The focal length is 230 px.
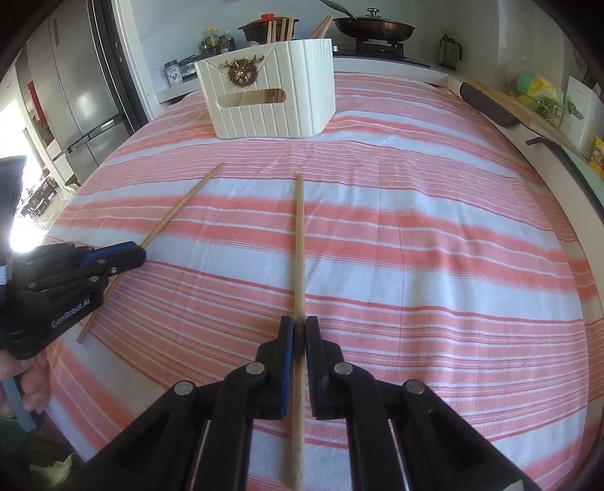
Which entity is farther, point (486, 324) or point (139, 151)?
point (139, 151)

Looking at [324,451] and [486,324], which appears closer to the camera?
[324,451]

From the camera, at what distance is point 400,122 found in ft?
0.861

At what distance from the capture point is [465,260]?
0.446ft

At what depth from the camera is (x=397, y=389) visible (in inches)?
2.64

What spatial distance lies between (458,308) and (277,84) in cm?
26.6

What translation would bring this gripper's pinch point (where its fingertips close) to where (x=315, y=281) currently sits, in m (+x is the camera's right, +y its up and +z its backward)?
(0.010, 0.024, -0.013)

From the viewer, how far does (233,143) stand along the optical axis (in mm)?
262

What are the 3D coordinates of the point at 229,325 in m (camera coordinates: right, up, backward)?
(-0.041, -0.038, -0.130)

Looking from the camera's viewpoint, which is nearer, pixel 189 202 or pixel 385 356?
pixel 385 356

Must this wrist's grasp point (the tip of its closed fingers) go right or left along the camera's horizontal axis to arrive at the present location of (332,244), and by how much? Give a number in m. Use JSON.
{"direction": "right", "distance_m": 0.022}

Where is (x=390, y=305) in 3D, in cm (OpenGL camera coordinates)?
(5.4, -2.6, -12.8)

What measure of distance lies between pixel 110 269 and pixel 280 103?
0.776 ft

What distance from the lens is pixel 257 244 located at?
16.4cm

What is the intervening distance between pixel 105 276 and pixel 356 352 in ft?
0.559

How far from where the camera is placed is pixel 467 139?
0.788ft

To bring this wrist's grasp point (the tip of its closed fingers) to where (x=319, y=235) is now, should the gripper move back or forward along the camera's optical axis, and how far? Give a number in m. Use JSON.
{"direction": "forward", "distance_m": 0.034}

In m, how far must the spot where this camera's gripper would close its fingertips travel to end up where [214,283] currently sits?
0.064

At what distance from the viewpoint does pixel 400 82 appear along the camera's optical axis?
44.1cm

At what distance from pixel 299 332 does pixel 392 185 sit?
0.150 m

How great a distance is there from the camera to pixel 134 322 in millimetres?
135

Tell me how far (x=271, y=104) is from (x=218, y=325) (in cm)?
23.9

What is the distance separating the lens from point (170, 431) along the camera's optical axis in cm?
4.6

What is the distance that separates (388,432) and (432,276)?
11.2 cm

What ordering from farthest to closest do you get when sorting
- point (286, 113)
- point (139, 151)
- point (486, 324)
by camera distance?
1. point (139, 151)
2. point (286, 113)
3. point (486, 324)

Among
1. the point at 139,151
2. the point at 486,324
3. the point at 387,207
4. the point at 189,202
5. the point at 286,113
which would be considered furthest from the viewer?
the point at 139,151

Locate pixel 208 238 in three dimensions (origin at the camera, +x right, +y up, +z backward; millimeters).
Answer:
(-71, 18, -173)
